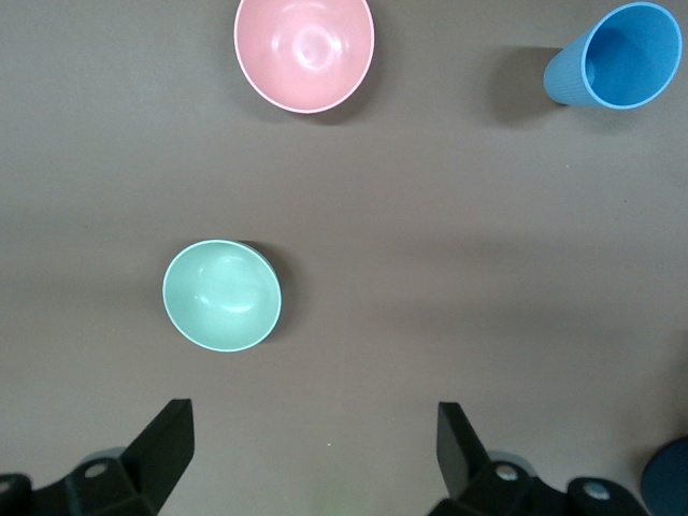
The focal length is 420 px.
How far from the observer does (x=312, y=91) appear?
17.55 inches

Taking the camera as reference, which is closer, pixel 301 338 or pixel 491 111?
pixel 491 111

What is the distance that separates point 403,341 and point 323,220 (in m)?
0.188

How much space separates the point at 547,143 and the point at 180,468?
48.2 cm

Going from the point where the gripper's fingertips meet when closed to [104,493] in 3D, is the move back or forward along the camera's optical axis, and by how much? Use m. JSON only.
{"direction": "back", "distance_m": 0.067}

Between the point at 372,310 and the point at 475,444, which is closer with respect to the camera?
the point at 475,444

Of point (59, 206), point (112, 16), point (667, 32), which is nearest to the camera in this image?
point (667, 32)

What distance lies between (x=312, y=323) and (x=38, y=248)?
0.357m

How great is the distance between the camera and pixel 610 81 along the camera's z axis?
42.6 centimetres

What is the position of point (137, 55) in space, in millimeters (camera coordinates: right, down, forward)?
(-232, -226, 456)

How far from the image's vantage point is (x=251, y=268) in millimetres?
508

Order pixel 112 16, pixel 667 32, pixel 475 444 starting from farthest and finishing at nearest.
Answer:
pixel 112 16, pixel 667 32, pixel 475 444

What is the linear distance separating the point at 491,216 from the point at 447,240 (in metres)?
0.058

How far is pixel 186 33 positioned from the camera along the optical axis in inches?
17.70

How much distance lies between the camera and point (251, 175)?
489 mm

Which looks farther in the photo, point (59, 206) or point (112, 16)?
point (59, 206)

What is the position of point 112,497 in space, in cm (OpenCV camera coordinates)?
(-5.4, 5.5, 9.5)

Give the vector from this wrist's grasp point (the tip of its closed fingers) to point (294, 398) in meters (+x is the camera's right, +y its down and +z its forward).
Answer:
(-0.061, 0.129, 0.403)

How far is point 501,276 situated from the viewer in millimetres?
513

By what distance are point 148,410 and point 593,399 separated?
610mm

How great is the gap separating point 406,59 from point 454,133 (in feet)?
0.315

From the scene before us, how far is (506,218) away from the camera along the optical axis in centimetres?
49.5

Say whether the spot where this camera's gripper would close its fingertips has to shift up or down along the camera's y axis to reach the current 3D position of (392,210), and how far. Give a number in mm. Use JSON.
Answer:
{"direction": "up", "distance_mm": 119}

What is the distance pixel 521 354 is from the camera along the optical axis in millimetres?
541

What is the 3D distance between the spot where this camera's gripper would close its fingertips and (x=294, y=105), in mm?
349

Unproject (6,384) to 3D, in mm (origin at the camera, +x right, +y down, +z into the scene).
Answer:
(-470, 172, 570)

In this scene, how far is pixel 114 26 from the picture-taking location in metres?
0.449
